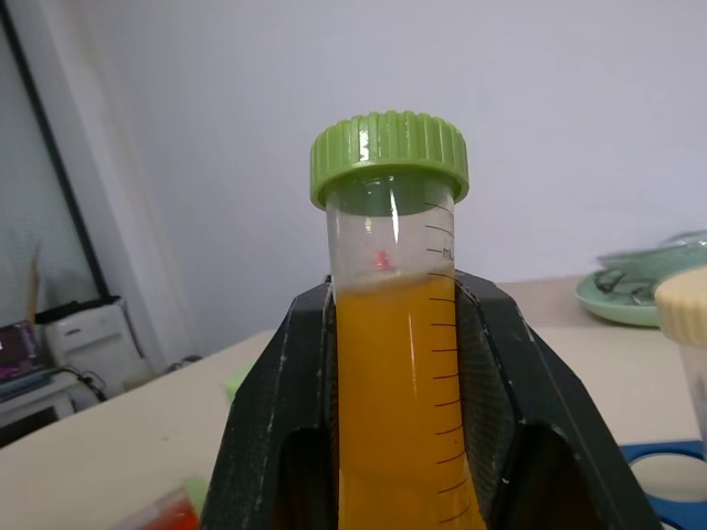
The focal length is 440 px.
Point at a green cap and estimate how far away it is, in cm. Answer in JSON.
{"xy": [377, 144], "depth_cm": 7.7}
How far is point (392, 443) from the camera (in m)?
0.077
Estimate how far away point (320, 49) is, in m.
0.775
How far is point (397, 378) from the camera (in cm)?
7.7
